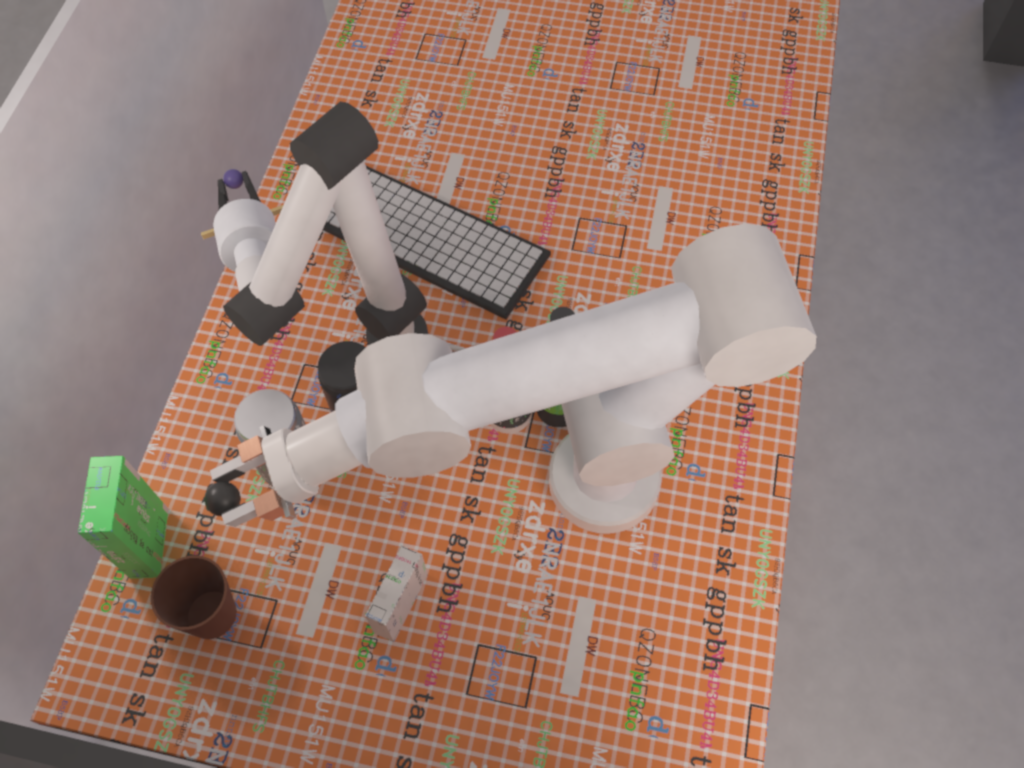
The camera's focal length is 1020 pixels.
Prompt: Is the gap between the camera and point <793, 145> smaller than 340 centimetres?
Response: yes

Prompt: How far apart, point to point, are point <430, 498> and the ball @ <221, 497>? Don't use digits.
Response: twenty-nine centimetres

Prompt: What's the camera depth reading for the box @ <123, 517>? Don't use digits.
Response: one hundred sixteen centimetres

